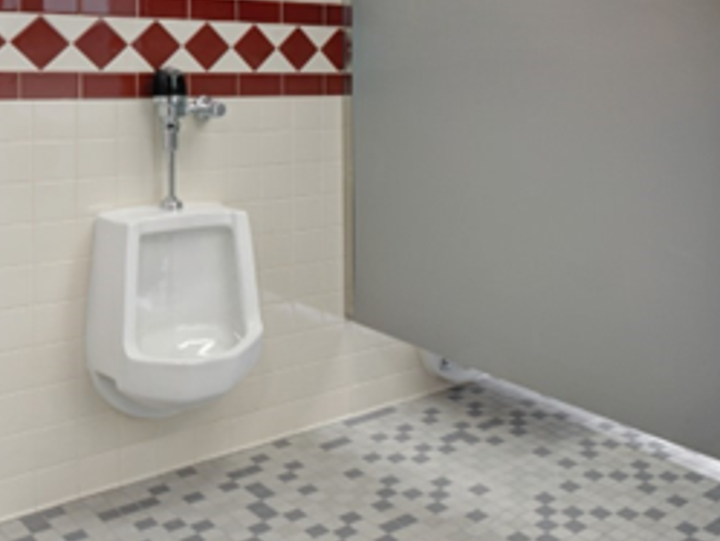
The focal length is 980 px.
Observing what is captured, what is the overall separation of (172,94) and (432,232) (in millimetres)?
758

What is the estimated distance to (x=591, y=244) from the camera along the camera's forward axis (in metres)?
2.13

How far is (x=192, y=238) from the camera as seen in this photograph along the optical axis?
105 inches

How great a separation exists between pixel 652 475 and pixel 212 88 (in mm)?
1558

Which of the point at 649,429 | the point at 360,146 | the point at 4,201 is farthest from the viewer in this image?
the point at 360,146

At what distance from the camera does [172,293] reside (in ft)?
8.68

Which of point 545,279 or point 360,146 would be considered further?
point 360,146

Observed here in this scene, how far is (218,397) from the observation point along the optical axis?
9.04ft

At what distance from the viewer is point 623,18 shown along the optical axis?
196cm

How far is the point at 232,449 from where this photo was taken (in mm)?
2892

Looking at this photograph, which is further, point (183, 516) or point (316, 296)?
point (316, 296)

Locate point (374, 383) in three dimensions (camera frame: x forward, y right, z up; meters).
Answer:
(3.16, 0.05, -0.36)

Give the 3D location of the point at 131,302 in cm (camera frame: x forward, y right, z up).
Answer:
(249, -54, -7)

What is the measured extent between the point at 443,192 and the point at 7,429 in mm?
1217

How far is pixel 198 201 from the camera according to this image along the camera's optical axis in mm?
2717

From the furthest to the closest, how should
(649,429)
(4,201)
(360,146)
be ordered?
1. (360,146)
2. (4,201)
3. (649,429)

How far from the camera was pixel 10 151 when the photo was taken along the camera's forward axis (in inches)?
95.8

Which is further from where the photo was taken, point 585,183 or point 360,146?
point 360,146

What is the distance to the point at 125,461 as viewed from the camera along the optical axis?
272 cm

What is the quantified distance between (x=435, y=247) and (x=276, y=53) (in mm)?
716

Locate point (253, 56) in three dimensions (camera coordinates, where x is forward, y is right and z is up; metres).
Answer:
(2.74, -0.29, 0.59)

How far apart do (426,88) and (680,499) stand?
1242 millimetres

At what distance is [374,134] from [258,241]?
17.7 inches
